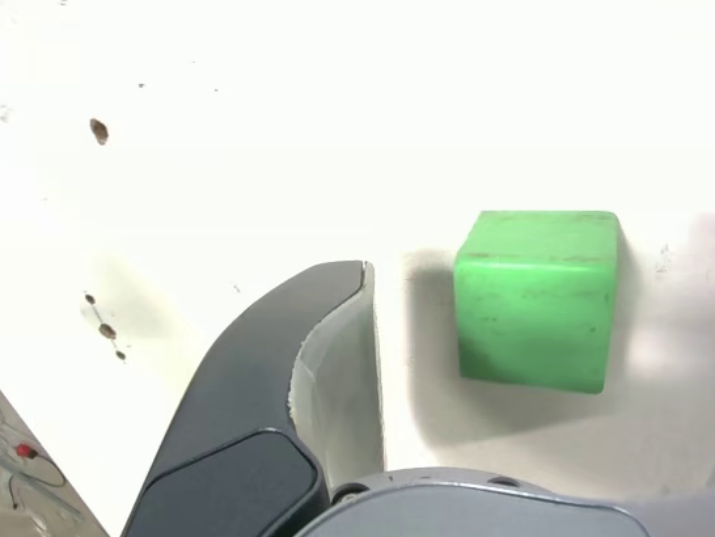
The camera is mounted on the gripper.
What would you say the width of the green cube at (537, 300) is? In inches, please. It measures about 1.5 inches.
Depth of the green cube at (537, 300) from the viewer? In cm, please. 12.8 centimeters from the camera.
